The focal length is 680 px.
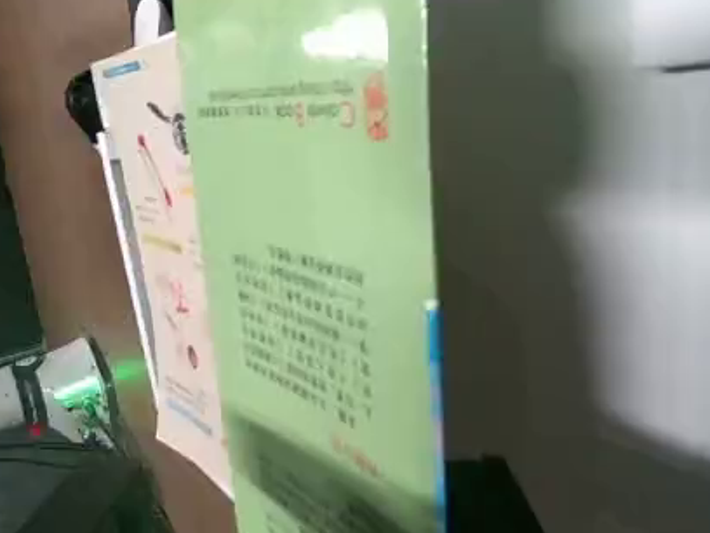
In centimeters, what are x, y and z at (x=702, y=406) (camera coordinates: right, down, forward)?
(7.2, 2.9, 14.1)

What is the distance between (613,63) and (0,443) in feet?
4.553

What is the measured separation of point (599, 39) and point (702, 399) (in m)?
0.078

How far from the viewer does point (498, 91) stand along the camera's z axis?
0.549 feet

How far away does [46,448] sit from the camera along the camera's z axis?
4.273ft

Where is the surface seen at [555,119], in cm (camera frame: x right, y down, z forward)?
(4.6, -3.4, 15.5)

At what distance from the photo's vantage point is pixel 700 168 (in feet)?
0.424

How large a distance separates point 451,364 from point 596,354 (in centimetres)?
5.6

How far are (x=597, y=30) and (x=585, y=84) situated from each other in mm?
11

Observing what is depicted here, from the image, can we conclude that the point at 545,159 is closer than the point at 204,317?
Yes

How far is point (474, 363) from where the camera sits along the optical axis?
7.89 inches

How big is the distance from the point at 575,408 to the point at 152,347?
0.340 metres

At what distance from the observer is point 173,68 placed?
0.988 feet

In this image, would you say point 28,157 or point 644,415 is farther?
point 28,157

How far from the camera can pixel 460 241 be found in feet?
0.631

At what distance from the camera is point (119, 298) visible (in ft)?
3.384

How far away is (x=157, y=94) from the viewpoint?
0.325 metres

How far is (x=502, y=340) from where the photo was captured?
0.188 meters

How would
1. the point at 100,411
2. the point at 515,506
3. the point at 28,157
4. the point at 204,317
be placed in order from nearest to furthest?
1. the point at 515,506
2. the point at 204,317
3. the point at 100,411
4. the point at 28,157

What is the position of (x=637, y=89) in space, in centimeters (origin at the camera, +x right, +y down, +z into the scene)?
(5.7, -3.6, 13.6)

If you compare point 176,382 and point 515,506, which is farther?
point 176,382

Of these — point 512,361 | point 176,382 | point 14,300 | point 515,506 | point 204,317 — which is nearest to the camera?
point 515,506
